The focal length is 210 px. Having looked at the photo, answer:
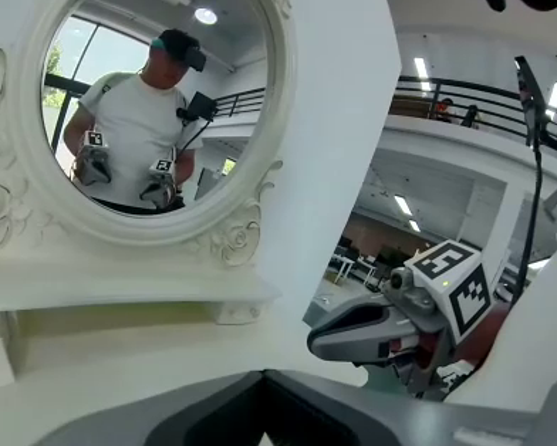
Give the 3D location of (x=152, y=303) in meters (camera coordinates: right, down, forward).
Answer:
(-0.286, 0.174, 0.413)

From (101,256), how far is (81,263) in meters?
0.040

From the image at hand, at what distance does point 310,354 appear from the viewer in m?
0.482

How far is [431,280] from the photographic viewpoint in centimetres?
18.9

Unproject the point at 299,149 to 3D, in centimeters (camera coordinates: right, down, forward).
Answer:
(6.1, -21.5, 63.8)

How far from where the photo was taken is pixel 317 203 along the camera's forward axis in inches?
31.92

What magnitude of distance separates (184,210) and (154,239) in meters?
0.090

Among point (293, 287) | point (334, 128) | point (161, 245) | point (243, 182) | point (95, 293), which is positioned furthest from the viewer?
point (293, 287)

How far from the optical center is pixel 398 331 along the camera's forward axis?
176 millimetres

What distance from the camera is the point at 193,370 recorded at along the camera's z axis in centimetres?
29.3

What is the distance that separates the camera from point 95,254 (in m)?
0.319

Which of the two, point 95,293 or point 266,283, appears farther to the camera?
point 266,283

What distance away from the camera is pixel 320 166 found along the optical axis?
2.447 ft

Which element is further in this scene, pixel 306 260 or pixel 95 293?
pixel 306 260

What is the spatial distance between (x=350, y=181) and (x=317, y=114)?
383mm

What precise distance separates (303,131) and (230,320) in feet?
1.816

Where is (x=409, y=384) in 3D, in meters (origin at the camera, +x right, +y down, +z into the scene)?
(0.160, 0.176, 0.187)

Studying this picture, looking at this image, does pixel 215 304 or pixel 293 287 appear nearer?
pixel 215 304

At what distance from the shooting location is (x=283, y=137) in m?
0.561

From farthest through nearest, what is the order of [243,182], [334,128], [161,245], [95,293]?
[334,128] → [243,182] → [161,245] → [95,293]

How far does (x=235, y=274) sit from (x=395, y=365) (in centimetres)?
44.0

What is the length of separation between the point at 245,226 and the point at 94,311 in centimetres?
40.2

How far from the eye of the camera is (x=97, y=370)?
20.0cm
